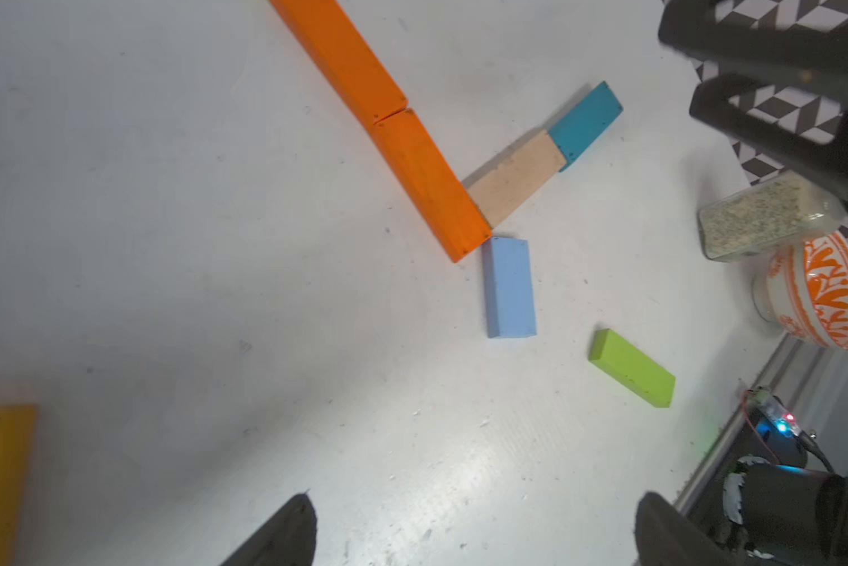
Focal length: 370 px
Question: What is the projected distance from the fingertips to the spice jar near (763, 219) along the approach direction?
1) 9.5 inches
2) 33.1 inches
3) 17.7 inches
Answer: 1)

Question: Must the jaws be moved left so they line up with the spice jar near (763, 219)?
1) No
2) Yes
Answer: 1)

